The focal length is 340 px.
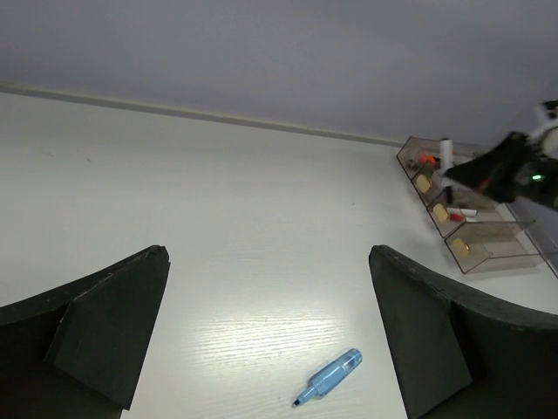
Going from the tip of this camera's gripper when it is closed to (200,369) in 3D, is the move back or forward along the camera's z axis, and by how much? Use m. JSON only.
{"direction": "forward", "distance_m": 0.247}

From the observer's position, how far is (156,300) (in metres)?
0.14

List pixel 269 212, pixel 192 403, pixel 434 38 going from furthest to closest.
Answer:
pixel 434 38 → pixel 269 212 → pixel 192 403

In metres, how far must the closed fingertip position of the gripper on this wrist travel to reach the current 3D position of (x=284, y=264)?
0.38

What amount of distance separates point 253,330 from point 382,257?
0.35m

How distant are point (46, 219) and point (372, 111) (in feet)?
2.21

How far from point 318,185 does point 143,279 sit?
551 millimetres

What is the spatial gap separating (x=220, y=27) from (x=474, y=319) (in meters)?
0.63

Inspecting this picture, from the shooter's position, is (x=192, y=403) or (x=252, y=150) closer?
(x=192, y=403)

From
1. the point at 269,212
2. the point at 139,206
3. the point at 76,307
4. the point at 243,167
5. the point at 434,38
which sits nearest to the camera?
the point at 76,307

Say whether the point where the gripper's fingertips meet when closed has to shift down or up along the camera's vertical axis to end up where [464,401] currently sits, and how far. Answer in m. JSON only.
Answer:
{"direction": "down", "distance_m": 0.026}

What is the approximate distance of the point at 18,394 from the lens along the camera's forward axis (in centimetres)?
7.0

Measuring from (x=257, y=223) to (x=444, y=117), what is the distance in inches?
23.26

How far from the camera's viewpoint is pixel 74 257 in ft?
1.40

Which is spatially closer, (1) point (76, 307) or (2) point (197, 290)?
(1) point (76, 307)

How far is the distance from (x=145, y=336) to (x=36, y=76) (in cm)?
66.4

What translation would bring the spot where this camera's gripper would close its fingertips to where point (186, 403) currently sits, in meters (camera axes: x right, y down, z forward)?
(-0.099, 0.191, 0.222)

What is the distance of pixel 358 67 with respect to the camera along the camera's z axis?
691 millimetres

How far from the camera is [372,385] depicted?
0.45 m

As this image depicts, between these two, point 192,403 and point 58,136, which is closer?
point 192,403

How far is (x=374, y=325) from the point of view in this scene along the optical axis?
0.51 meters

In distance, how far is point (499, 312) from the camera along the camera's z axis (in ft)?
0.24

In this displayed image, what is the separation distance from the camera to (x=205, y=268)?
476mm

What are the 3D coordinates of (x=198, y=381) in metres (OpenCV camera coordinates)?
(-0.095, 0.191, 0.388)

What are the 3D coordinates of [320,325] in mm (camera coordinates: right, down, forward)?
(55, 156, 480)

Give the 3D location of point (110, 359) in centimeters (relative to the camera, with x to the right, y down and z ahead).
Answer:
(-5.1, 4.3, 10.2)

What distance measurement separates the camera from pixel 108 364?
100 millimetres
